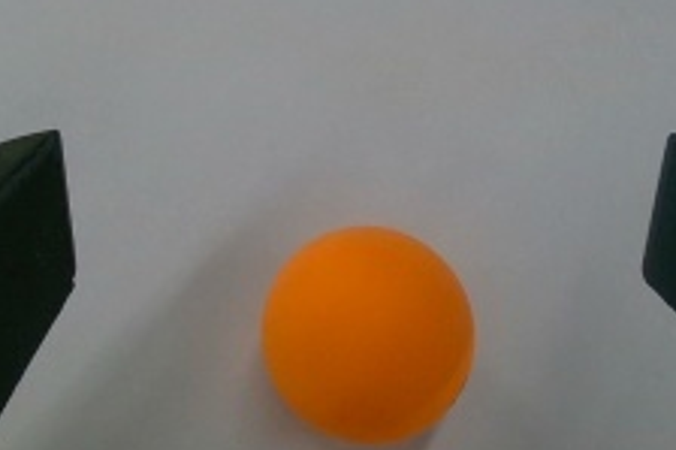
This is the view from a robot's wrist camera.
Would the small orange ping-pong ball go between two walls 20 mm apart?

No.

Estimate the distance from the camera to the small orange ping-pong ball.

113 mm.

